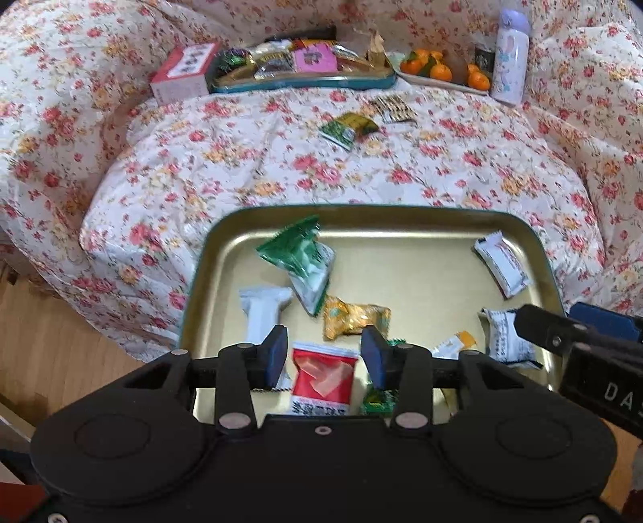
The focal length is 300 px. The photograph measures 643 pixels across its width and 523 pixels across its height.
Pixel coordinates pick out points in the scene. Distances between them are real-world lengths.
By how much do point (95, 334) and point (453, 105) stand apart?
1.20m

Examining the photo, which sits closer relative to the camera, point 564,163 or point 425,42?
point 564,163

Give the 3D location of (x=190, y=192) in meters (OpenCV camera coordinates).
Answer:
(-0.151, -0.078, 0.305)

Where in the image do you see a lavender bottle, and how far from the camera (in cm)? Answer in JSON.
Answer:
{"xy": [510, 56], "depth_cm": 36.2}

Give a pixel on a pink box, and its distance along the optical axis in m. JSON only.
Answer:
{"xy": [183, 74], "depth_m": 0.372}

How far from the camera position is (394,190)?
12.12 inches

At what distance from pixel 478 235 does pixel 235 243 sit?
238mm

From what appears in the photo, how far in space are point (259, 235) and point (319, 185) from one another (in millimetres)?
87

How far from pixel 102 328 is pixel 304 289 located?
48.3 cm

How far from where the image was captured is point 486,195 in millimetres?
307

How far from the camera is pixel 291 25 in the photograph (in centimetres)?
47.1

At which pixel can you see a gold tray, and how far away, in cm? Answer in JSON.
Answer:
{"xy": [402, 225], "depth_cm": 27.1}

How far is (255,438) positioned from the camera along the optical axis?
0.06 metres

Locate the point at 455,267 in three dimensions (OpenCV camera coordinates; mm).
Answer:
(121, 4, 258)

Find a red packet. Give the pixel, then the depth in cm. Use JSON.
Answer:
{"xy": [323, 371], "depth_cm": 20.0}

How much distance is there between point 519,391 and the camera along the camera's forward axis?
6.2cm

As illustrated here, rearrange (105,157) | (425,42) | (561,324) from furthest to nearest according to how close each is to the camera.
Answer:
(425,42), (105,157), (561,324)

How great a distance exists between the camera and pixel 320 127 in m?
0.35

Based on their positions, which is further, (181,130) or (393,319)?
(181,130)

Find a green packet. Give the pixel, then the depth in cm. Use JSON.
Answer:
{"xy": [299, 251], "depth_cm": 23.9}

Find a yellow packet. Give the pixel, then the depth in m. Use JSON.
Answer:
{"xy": [354, 317], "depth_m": 0.223}

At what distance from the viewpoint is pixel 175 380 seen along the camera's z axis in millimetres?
74

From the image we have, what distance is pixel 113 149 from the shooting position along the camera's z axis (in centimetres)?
38.5
